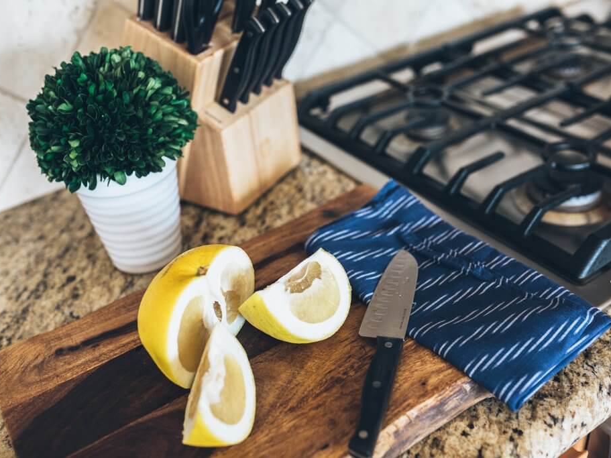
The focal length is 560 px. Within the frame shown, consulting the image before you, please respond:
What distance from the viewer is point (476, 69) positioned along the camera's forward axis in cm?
114

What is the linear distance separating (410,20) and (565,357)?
2.81 feet

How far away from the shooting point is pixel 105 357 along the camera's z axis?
0.58 m

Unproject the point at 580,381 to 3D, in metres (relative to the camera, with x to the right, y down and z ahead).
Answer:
(0.27, 0.15, 0.55)

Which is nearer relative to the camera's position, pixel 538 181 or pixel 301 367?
pixel 301 367

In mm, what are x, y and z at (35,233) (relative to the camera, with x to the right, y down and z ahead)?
(-392, 6, 817)

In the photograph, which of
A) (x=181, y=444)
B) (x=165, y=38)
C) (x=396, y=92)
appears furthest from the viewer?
(x=396, y=92)

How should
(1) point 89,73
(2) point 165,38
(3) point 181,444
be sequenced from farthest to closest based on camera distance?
(2) point 165,38 → (1) point 89,73 → (3) point 181,444

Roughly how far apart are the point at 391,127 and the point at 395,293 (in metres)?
0.44

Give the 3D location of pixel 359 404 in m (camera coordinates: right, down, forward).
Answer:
(0.05, 0.16, 0.51)

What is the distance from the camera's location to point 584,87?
1066 millimetres

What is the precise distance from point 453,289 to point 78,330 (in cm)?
41

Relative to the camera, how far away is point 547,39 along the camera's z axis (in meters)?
1.20

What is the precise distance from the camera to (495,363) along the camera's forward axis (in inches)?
20.9

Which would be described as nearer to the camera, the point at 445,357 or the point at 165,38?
the point at 445,357

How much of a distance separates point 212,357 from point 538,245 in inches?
16.4

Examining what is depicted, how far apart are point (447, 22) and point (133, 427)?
1078 mm

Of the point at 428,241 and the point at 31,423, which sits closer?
the point at 31,423

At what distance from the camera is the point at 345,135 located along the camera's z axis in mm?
923

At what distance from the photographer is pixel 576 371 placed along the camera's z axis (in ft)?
1.84

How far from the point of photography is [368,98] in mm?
994

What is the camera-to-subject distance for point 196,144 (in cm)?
77

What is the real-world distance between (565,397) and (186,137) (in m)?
0.48
